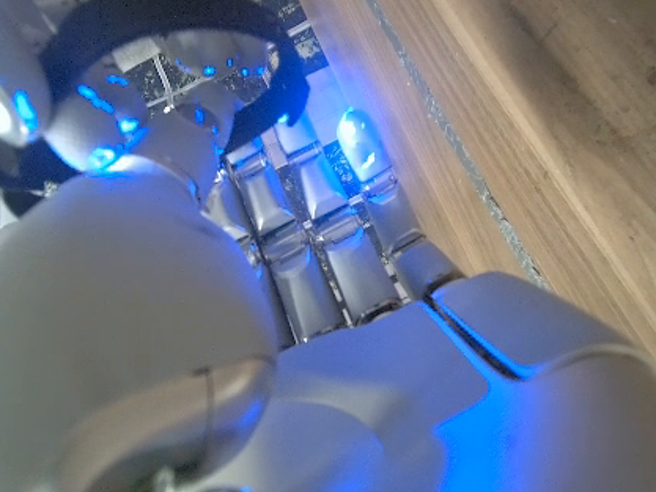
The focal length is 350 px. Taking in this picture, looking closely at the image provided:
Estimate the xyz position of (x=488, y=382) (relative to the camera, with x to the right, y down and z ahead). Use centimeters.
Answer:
(3.0, 2.3, 6.7)

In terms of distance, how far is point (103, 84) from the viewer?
0.076m

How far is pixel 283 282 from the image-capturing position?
0.420 feet

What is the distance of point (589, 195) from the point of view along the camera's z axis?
0.191m

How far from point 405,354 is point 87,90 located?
0.085 metres

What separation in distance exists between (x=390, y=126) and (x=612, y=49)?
0.315m

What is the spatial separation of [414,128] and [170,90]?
0.572 metres

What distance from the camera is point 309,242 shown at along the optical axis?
0.437 feet

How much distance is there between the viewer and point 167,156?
8.3cm

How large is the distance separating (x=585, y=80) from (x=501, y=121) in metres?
0.072

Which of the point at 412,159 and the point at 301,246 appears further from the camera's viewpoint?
the point at 412,159

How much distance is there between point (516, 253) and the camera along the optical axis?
0.921 feet

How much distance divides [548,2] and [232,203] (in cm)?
17.4

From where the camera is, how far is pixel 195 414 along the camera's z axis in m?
0.046

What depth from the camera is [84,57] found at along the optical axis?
0.069 meters

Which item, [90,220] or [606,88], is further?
[606,88]

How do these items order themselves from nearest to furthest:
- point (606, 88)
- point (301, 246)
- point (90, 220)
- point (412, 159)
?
point (90, 220) < point (301, 246) < point (606, 88) < point (412, 159)

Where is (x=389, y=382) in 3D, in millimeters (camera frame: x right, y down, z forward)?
(12, 25, 70)

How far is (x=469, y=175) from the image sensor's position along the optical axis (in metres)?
0.306

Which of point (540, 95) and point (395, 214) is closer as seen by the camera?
point (395, 214)

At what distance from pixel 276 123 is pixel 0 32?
0.081 m

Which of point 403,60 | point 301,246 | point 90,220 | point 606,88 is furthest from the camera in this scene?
point 403,60

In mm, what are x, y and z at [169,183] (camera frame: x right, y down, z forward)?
(-35, -13, 76)
